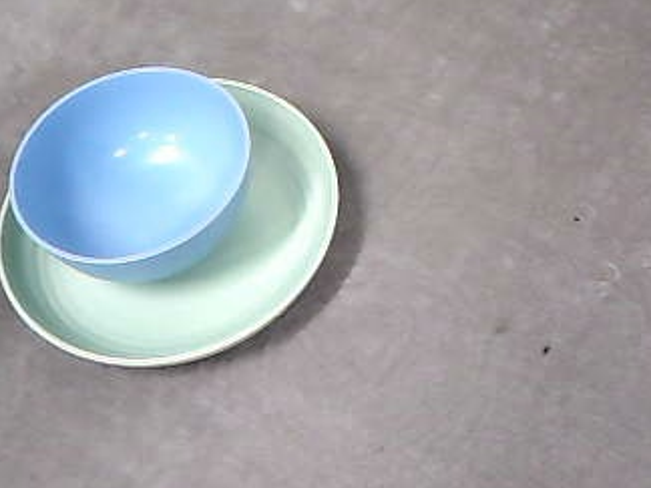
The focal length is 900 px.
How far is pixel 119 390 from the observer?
477 millimetres

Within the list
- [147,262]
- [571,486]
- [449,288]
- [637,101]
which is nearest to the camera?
[571,486]

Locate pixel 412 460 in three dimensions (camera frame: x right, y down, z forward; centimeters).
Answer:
(4.3, 10.6, 43.9)

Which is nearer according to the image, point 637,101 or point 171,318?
point 171,318

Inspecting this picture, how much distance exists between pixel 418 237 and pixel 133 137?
0.18 metres

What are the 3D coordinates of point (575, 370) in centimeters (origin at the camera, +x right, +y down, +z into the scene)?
(12.3, 6.3, 45.9)

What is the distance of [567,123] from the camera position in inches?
21.51

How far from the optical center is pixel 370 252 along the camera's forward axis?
0.51 metres

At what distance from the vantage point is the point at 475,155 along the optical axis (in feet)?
1.77

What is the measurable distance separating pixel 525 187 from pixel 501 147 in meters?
0.03

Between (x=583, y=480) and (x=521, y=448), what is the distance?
0.03 metres

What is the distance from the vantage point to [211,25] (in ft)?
2.06

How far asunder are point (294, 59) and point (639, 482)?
33.3 centimetres

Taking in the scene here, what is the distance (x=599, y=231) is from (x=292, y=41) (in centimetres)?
23.6

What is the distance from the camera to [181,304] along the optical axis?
49.8cm

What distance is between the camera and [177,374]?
18.87 inches

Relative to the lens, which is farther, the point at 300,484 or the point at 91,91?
the point at 91,91

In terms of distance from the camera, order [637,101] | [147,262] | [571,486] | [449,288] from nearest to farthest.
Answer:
[571,486] → [147,262] → [449,288] → [637,101]

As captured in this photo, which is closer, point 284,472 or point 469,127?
point 284,472

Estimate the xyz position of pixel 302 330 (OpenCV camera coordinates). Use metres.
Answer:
(-0.012, 0.046, 0.486)

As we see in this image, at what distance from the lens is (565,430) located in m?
0.44

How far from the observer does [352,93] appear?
0.58 metres

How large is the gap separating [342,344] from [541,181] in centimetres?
14.8
